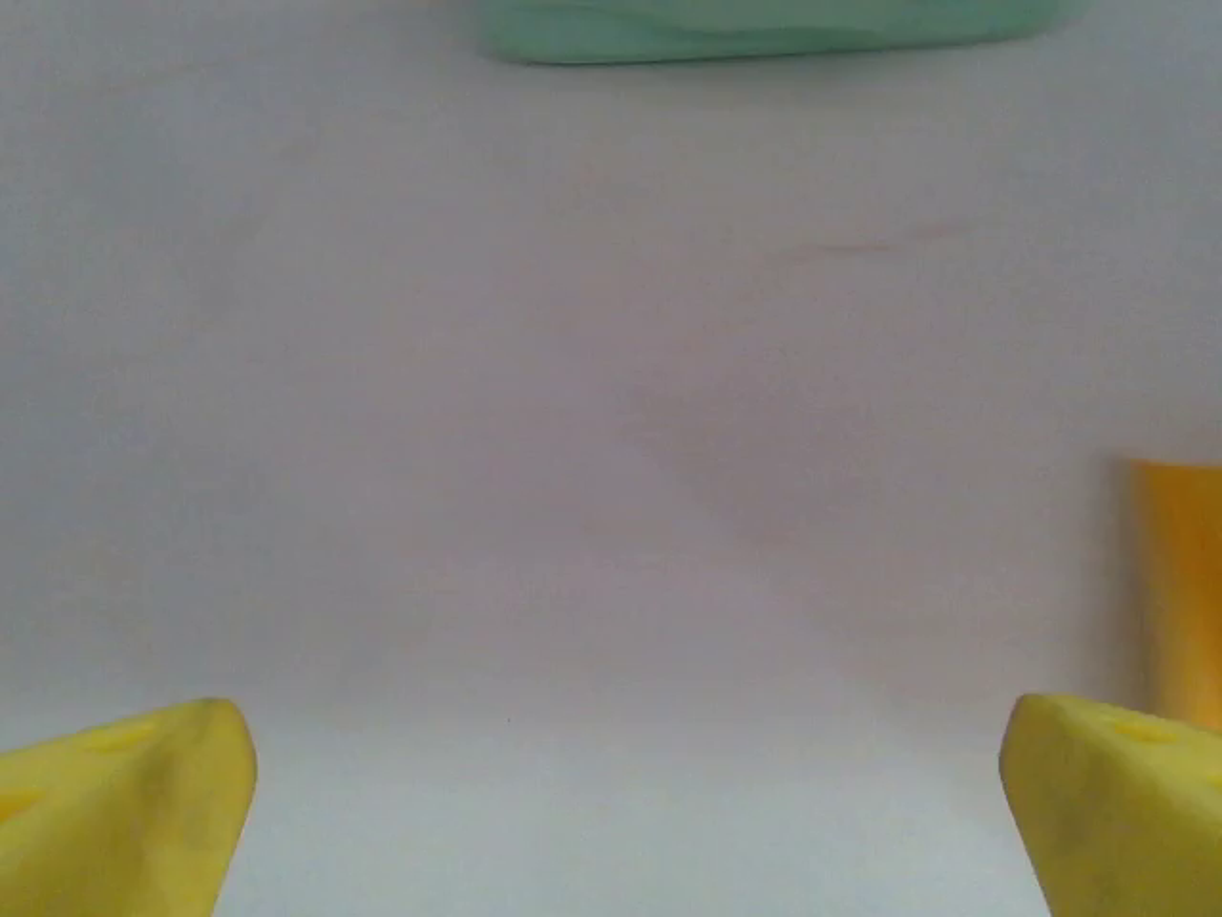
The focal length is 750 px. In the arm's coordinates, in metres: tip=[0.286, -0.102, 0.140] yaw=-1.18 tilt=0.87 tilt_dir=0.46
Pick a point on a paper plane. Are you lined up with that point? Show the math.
Paper plane: pixel (1175, 574)
Where the gripper would land if lowered straight down: (661, 767)
Offset right in the image ~ 0.145 m
Offset up in the image ~ 0.048 m
Image right, in the arm's axes = (cos(yaw), sin(yaw)) = (cos(-1.18), sin(-1.18)) = (0.381, -0.925)
Image up, in the arm's axes = (-sin(yaw), cos(yaw)) = (0.925, 0.381)
Move = offset right * image right + offset up * image up = 0.145 * (0.381, -0.925) + 0.048 * (0.925, 0.381) = (0.100, -0.116) m
Target = tip + move = (0.286, -0.102) + (0.100, -0.116) = (0.386, -0.218) m
Length of the move = sqrt(0.100**2 + (-0.116)**2) = 0.153 m
Lined up (within 0.02 m)? 0.153 >= 0.02, so no
